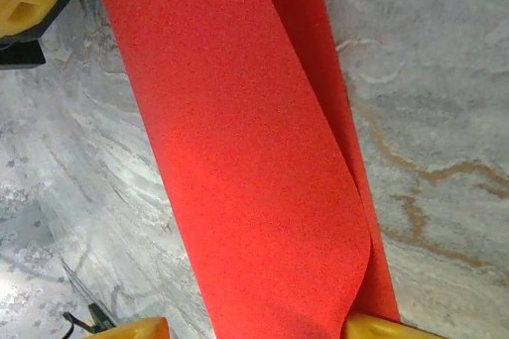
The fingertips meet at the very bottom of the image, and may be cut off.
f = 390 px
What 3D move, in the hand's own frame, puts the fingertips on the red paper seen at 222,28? 0.7 cm to the left, 6.7 cm up and 3.0 cm forward.
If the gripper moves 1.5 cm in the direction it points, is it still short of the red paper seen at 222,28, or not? Yes.
